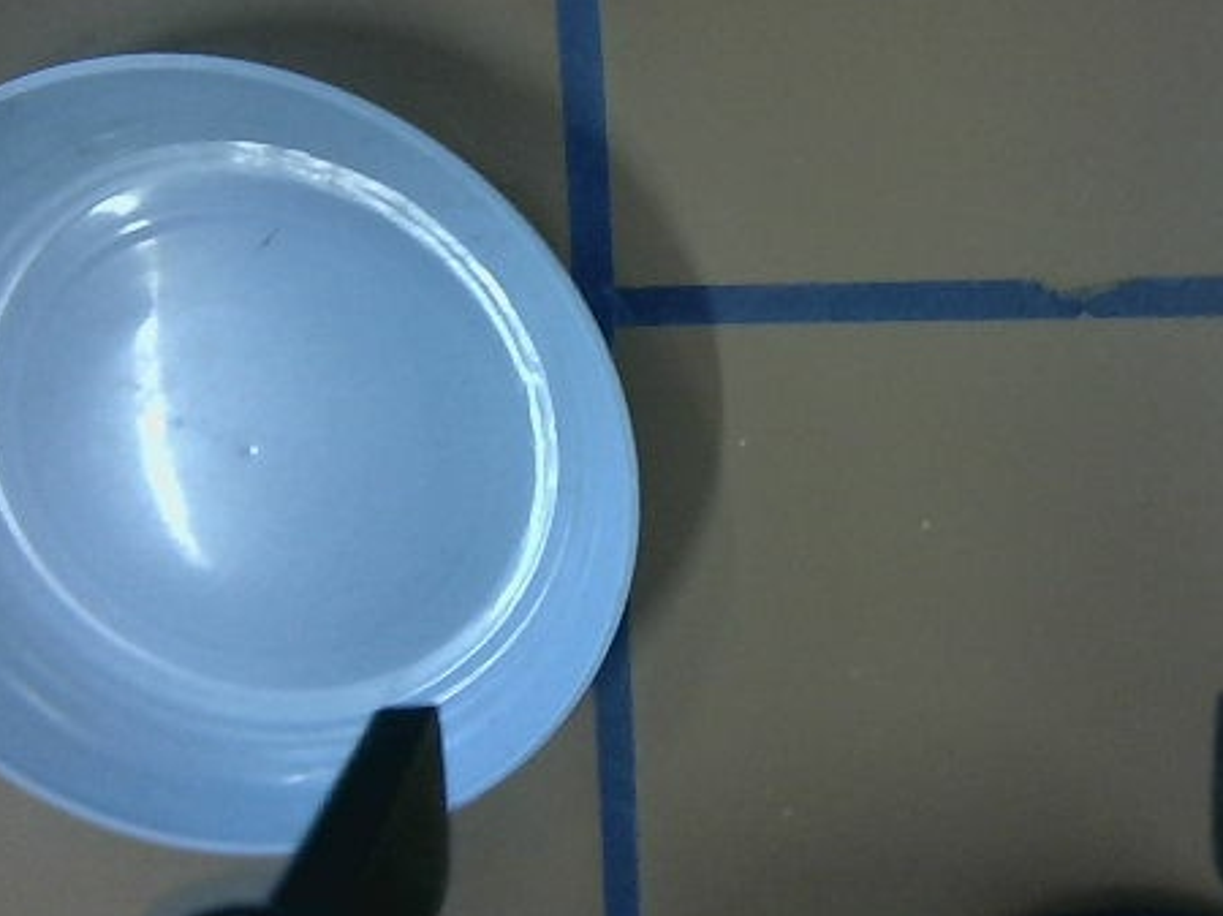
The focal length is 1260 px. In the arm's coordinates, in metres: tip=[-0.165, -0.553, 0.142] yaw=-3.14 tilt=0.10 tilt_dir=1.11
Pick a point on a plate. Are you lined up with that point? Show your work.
Plate: pixel (243, 436)
Going straight down, the gripper lands at: (806, 387)
Gap right in the picture: about -0.139 m
Gap up in the picture: about -0.010 m
Picture right, in the arm's axes = (cos(yaw), sin(yaw)) = (cos(-3.14), sin(-3.14)) = (-1.000, -0.002)
Picture up, in the arm's axes = (-sin(yaw), cos(yaw)) = (0.002, -1.000)
Move = gap right * picture right + gap up * picture up = -0.139 * (-1.000, -0.002) + (-0.010) * (0.002, -1.000) = (0.139, 0.010) m
Goal = tip + move = (-0.165, -0.553) + (0.139, 0.010) = (-0.026, -0.543) m
Length of the move = sqrt(0.139^2 + 0.010^2) = 0.139 m
Lined up (within 0.02 m)? 0.139 >= 0.02, so no
